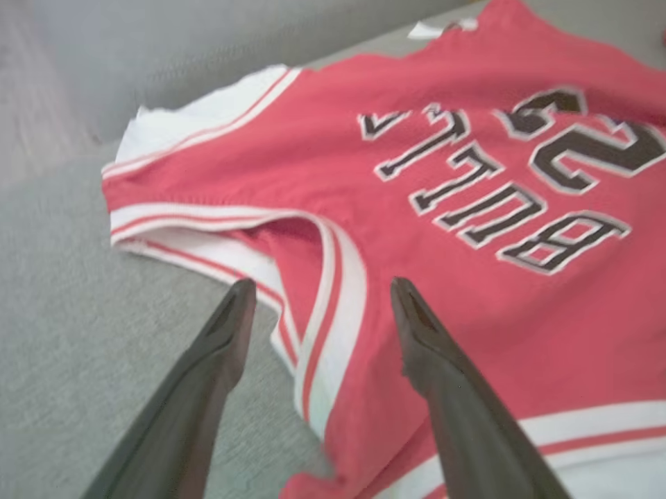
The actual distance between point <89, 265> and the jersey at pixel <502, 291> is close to 22.9 centimetres.
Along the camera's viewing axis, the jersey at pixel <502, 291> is 16.9 centimetres out.
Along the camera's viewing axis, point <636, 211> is 19.7 centimetres out.
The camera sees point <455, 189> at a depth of 21.0 centimetres.
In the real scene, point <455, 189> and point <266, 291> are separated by 12.8 centimetres, point to point.
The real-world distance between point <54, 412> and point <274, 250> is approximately 13.2 centimetres.
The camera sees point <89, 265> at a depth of 19.3 centimetres.
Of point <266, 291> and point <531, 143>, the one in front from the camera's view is point <266, 291>.
